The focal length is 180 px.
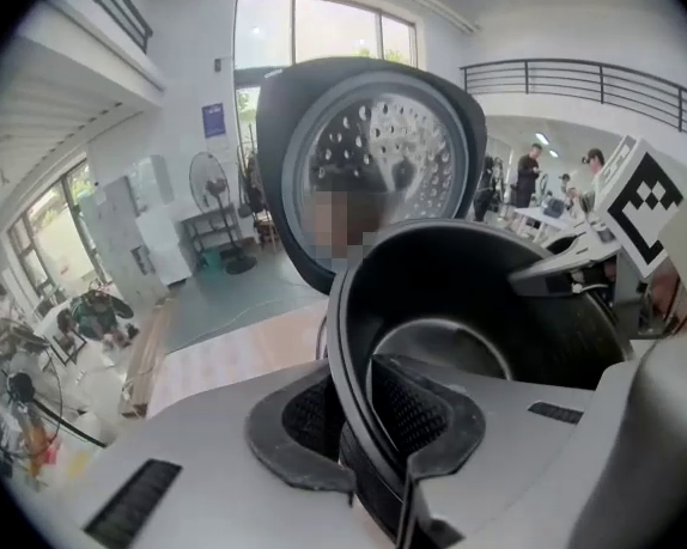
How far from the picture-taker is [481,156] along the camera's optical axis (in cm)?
16.4

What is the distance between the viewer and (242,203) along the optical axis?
2.397 metres

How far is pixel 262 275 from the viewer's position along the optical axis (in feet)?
6.712

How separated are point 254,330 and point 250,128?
10.028 ft

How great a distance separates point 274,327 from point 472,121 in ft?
1.864

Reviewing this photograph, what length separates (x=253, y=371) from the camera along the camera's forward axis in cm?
37.7

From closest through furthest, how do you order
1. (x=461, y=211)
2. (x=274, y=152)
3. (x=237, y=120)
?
(x=274, y=152) → (x=461, y=211) → (x=237, y=120)

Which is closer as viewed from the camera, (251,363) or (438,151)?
(438,151)

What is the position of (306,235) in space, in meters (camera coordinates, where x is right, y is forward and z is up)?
(-0.036, 0.174, 0.038)

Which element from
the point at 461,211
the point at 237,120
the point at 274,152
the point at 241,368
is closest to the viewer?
the point at 274,152

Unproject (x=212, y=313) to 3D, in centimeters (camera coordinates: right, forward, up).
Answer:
(-131.3, 161.1, -40.0)

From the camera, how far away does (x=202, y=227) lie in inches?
89.40

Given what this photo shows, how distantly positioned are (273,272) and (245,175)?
1.487 metres

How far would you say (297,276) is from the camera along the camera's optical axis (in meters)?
1.983

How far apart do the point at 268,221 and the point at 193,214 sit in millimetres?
1078

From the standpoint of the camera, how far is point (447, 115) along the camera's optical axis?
133mm

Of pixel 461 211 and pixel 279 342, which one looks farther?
pixel 279 342

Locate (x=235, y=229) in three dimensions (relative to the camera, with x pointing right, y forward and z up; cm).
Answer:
(-167.4, 255.2, 68.5)

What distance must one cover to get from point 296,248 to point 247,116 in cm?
324.1

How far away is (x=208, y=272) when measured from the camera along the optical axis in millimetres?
2194

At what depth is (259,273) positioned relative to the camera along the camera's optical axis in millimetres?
2086

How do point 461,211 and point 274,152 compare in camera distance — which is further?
point 461,211

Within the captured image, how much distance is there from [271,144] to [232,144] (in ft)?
9.536
